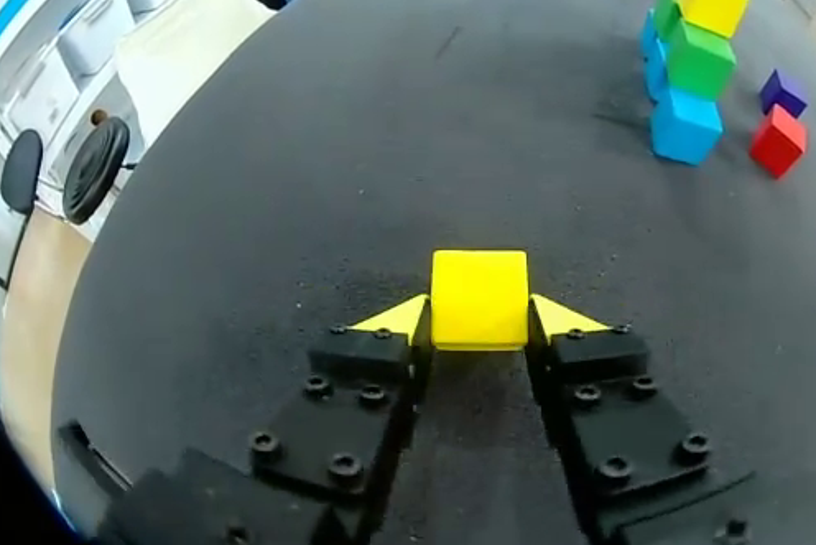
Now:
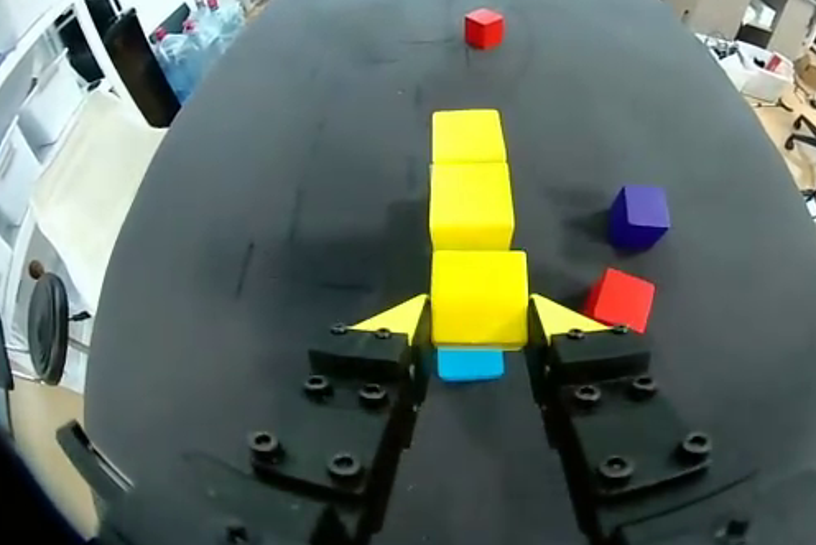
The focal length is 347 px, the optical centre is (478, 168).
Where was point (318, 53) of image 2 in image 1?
out of view
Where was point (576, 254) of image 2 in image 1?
[741, 108]
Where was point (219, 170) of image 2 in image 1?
out of view
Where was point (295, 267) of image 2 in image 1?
[509, 47]
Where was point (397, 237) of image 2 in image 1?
[607, 51]
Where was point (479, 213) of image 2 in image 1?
out of view
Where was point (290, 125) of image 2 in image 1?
out of view
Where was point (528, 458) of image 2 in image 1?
[723, 247]
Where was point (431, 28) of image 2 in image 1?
out of view
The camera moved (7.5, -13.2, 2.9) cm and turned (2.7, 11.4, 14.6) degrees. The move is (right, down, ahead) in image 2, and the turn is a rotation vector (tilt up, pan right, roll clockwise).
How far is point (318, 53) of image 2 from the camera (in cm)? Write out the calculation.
Same point in image 1: out of view, so can't triangulate
Depth ~ 35.2 cm
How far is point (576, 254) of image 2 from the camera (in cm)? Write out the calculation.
Same point in image 1: (741, 108)
Lens distortion: too large to triangulate
Depth ~ 21.1 cm
